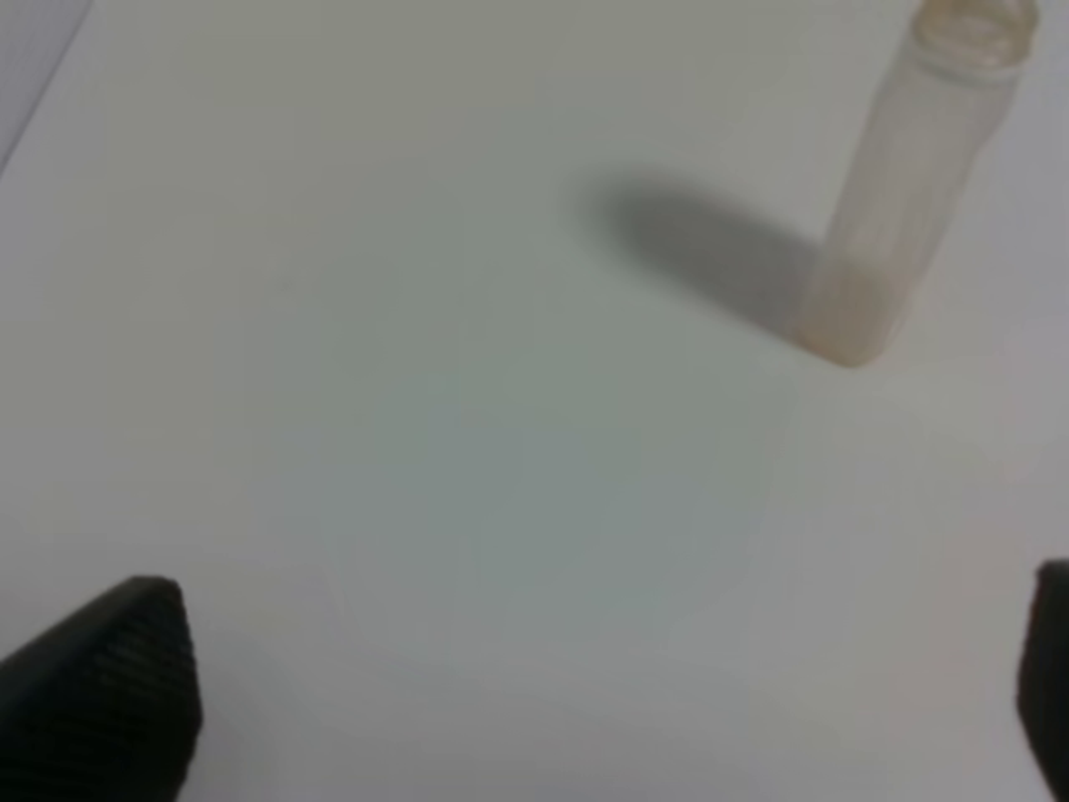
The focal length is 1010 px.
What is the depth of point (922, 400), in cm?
41.2
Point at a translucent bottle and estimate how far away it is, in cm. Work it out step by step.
Pixel: (944, 99)
Edge pixels: (861, 145), (959, 192)
Span in the image = √((959 − 861)² + (192 − 145)²) = 109 px
Physical span ≈ 3.7 cm
Depth = focal length × physical span ÷ span in the image = 1010 × 3.7 ÷ 109 = 34.3 cm
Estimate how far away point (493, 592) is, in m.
0.348
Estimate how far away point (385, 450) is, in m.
0.385
